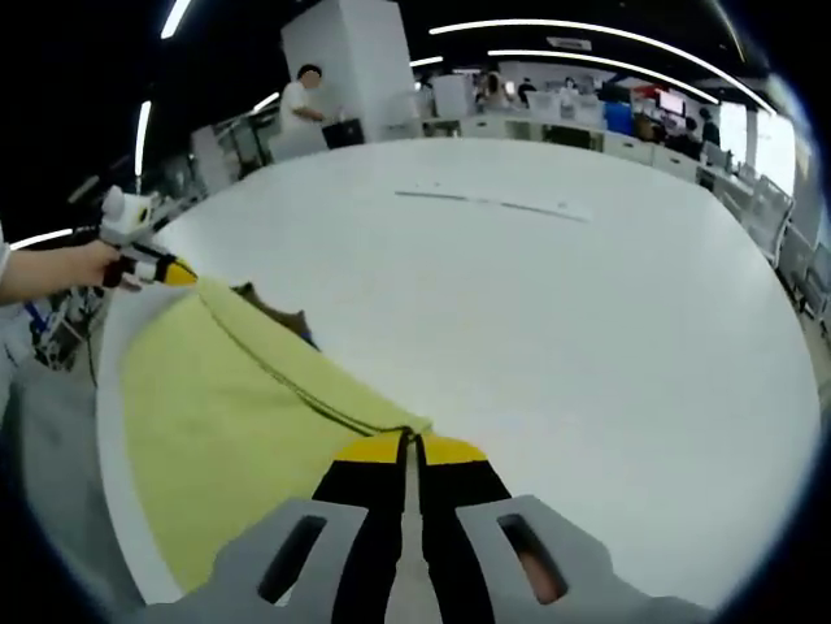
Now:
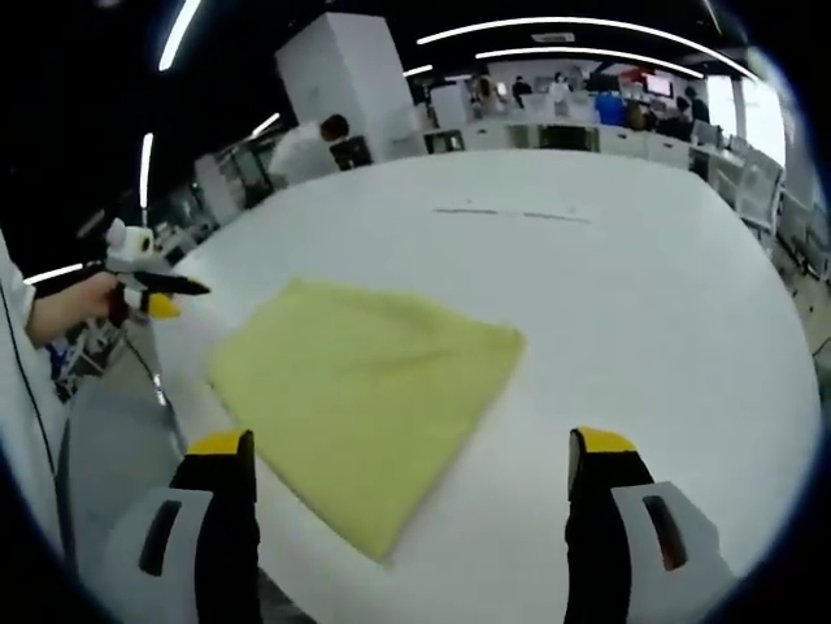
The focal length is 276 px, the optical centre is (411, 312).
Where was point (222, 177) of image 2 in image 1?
[219, 150]
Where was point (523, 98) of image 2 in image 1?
[528, 95]
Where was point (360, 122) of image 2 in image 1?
[357, 106]
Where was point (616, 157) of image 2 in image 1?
[622, 160]
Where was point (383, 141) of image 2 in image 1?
[379, 125]
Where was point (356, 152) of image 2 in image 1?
[349, 135]
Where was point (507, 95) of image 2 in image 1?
[514, 94]
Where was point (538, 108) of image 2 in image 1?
[543, 106]
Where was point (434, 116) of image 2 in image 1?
[433, 104]
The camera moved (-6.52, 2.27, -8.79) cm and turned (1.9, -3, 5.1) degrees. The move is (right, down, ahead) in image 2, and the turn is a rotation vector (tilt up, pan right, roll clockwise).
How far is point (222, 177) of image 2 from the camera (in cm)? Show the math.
Match in image 1: (219, 150)
Lens distortion: too large to triangulate
Depth by eye ≈ 521.6 cm
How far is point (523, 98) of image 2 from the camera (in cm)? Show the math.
Match in image 1: (528, 95)
Lens distortion: too large to triangulate
Depth by eye ≈ 157.2 cm
